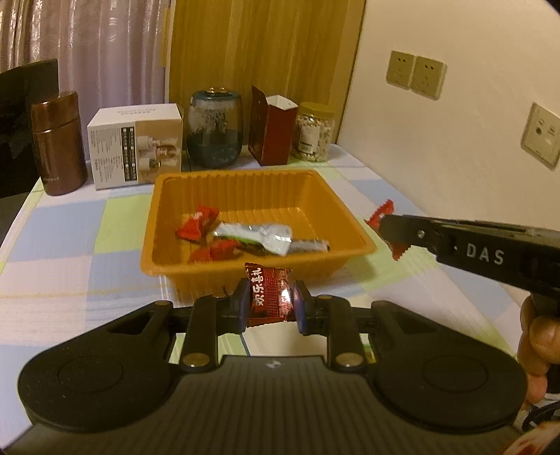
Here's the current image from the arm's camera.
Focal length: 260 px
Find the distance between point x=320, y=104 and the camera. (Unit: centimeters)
Point x=320, y=104 sits about 64.0 cm away.
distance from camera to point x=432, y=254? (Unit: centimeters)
Estimated at 41.3 cm.
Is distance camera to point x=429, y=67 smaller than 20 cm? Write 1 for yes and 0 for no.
0
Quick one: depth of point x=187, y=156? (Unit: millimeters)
Its depth is about 582 mm.
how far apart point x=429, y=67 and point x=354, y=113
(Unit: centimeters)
About 29.2 cm.
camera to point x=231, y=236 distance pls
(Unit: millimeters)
Depth: 356 mm.
